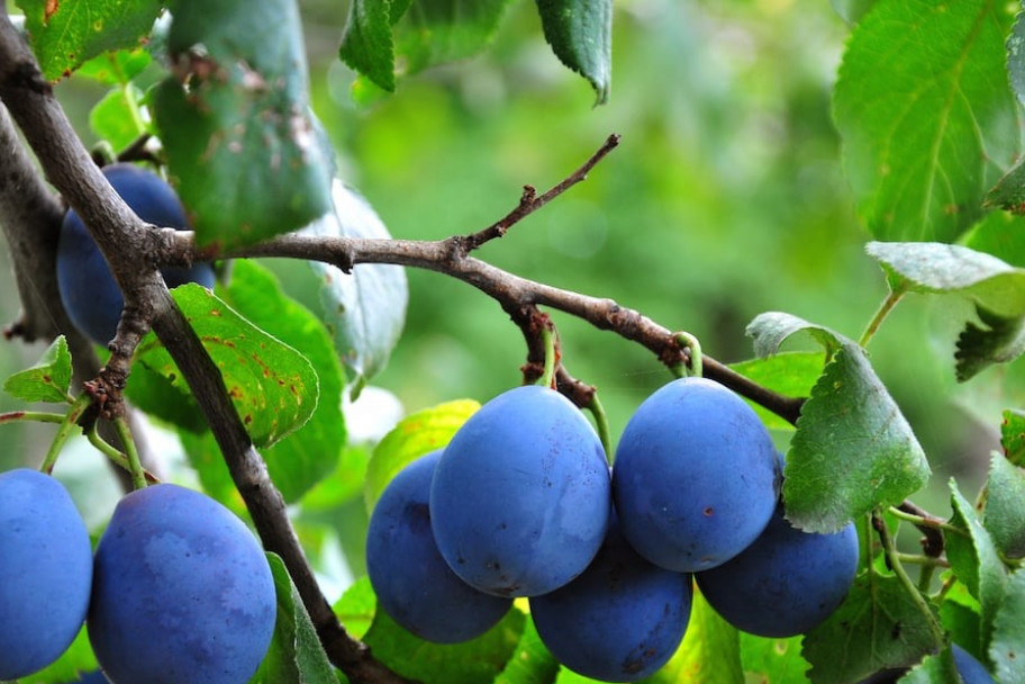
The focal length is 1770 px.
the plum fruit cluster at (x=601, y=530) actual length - 8.8 centimetres
